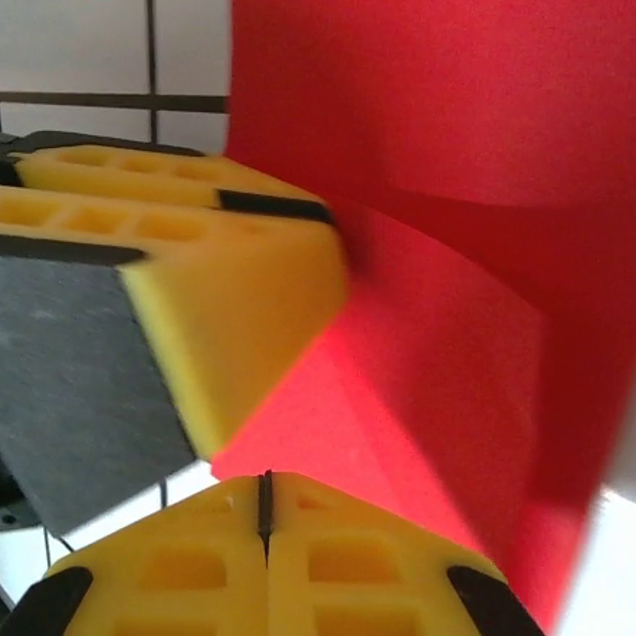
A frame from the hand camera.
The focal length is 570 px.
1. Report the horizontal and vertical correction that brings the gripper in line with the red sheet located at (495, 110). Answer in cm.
3.7 cm right / 5.9 cm up
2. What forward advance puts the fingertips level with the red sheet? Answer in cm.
Approximately 2.7 cm
